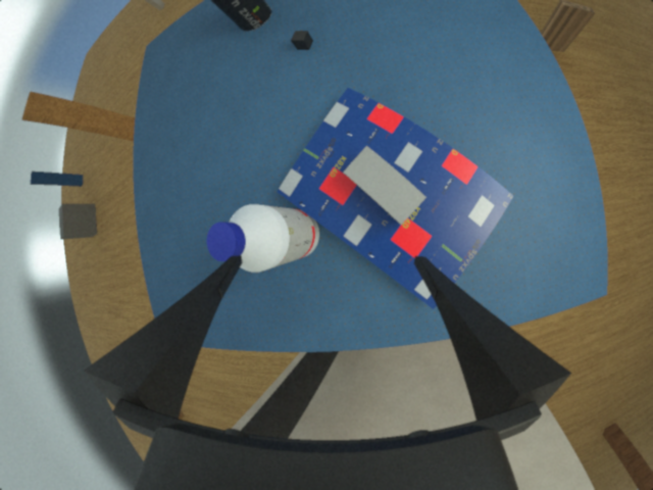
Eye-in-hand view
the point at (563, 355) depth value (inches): 32.5
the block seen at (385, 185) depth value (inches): 8.5
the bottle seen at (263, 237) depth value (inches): 8.0
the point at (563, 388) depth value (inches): 32.1
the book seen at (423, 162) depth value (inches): 9.5
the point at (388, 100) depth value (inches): 10.7
